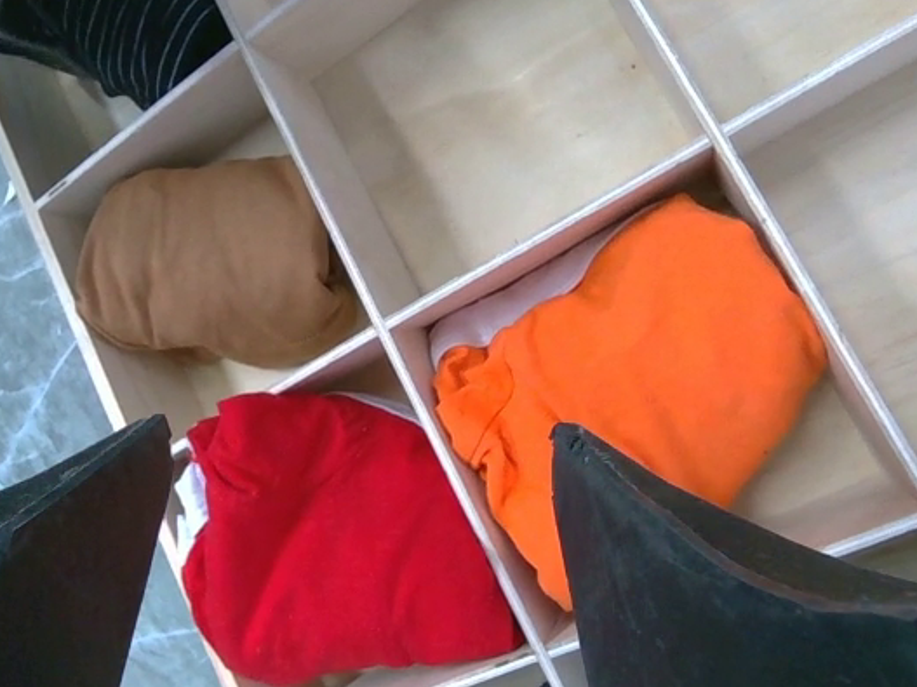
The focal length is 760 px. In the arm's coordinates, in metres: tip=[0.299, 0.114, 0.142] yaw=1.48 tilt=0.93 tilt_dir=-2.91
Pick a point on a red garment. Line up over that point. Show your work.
Red garment: at (341, 583)
Spot straight below the gripper: (481, 405)
Error right in the picture ≈ -0.040 m
Error up in the picture ≈ -0.057 m
Picture right, in the arm's axes = (cos(yaw), sin(yaw)) = (cos(1.48), sin(1.48)) = (0.091, 0.996)
Picture up, in the arm's axes = (-sin(yaw), cos(yaw)) = (-0.996, 0.091)
Move = error right × picture right + error up × picture up = -0.040 × (0.091, 0.996) + (-0.057) × (-0.996, 0.091) = (0.053, -0.045) m
Target = tip + move = (0.299, 0.114) + (0.053, -0.045) = (0.352, 0.069) m
Length of the move = √(0.053² + (-0.045)²) = 0.070 m
Already lined up (within 0.02 m)? 0.070 ≥ 0.02, so no
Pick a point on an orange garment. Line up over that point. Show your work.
Orange garment: at (670, 357)
Spot straight below the gripper: (481, 405)
Error right in the picture ≈ 0.055 m
Error up in the picture ≈ 0.015 m
Picture right, in the arm's axes = (cos(yaw), sin(yaw)) = (cos(1.48), sin(1.48)) = (0.091, 0.996)
Picture up, in the arm's axes = (-sin(yaw), cos(yaw)) = (-0.996, 0.091)
Move = error right × picture right + error up × picture up = 0.055 × (0.091, 0.996) + 0.015 × (-0.996, 0.091) = (-0.010, 0.056) m
Target = tip + move = (0.299, 0.114) + (-0.010, 0.056) = (0.289, 0.170) m
Length of the move = √((-0.010)² + 0.056²) = 0.057 m
Already lined up (within 0.02 m)? 0.057 ≥ 0.02, so no
